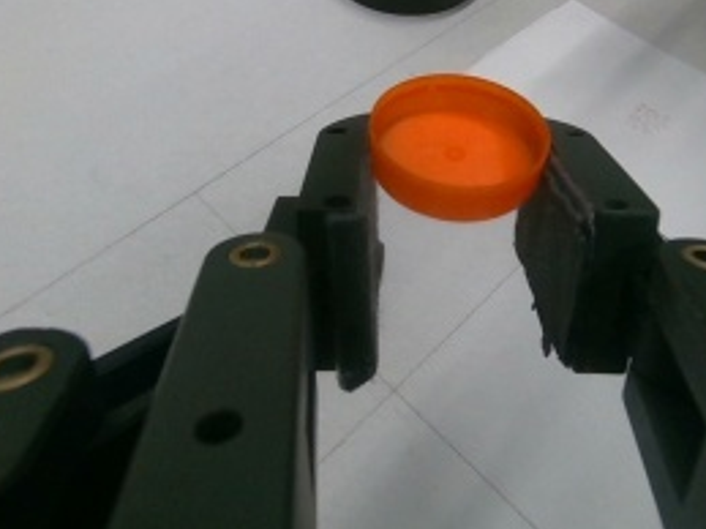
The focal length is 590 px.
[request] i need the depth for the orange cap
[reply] Roughly 11.6 cm.
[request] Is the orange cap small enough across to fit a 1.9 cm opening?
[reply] Nope.
